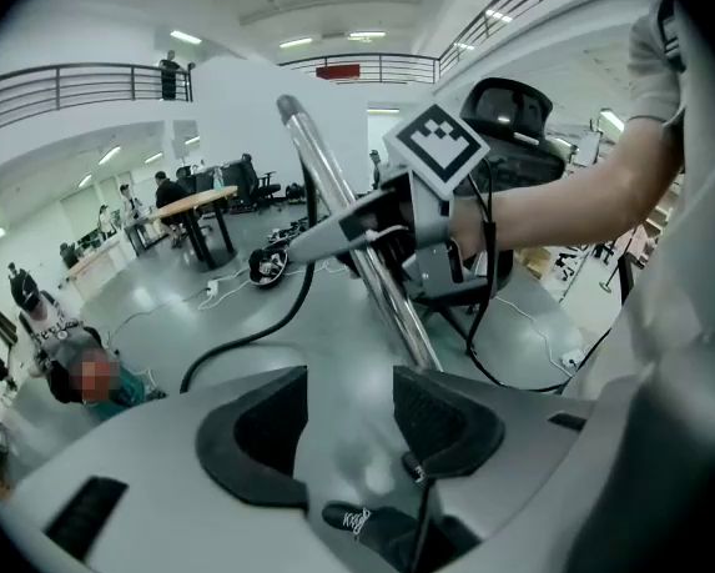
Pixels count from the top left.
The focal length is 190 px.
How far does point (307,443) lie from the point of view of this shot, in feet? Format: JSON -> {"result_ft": 2.3}
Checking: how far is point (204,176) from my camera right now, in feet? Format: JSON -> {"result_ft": 9.8}
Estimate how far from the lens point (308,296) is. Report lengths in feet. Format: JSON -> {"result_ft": 4.9}
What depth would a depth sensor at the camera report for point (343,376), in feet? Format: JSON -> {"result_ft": 3.3}
